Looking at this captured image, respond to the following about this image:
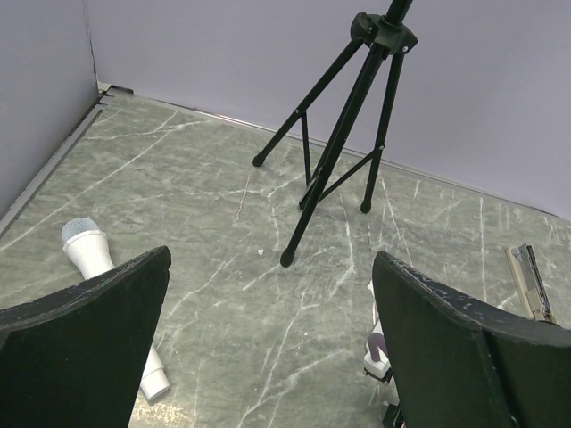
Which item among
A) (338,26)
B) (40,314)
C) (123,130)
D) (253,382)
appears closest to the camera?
(40,314)

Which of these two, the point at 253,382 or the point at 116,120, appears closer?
the point at 253,382

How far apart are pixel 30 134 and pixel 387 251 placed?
0.583 meters

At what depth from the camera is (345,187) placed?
659 millimetres

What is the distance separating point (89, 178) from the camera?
523 mm

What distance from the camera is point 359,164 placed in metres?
0.519

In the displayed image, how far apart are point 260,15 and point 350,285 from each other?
452mm

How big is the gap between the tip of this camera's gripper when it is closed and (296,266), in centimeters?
37.8

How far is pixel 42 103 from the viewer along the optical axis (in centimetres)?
52.2

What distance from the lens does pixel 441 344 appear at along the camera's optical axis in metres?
0.083

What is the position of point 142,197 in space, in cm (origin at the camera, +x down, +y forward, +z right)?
(-2.8, 52.7, -21.5)

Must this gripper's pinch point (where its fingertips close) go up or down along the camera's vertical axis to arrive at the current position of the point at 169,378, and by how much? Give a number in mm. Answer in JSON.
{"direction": "down", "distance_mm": 163}

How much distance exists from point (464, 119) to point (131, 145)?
0.607 m

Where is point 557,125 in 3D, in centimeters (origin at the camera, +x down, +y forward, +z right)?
(-16.9, 63.9, 50.5)

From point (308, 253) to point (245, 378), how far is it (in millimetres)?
206

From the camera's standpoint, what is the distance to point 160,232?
1.635ft

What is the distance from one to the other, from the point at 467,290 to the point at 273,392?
14.63 inches

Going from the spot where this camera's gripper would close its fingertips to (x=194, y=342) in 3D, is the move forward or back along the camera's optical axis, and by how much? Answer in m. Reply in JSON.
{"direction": "forward", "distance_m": 0.269}

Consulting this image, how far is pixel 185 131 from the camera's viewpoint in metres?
0.641

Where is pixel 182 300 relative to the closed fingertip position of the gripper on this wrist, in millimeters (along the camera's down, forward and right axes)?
(91, 296, -124)

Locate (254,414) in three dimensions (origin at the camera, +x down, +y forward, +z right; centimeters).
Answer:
(22.1, 38.8, -3.3)

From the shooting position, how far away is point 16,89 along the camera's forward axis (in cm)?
46.4

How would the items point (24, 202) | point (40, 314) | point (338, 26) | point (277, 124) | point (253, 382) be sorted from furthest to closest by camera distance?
point (277, 124) > point (338, 26) > point (24, 202) > point (253, 382) > point (40, 314)

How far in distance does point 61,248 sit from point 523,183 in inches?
34.11

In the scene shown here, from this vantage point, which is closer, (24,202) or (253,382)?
(253,382)

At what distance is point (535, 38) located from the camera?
0.541m

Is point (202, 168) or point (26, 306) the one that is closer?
point (26, 306)
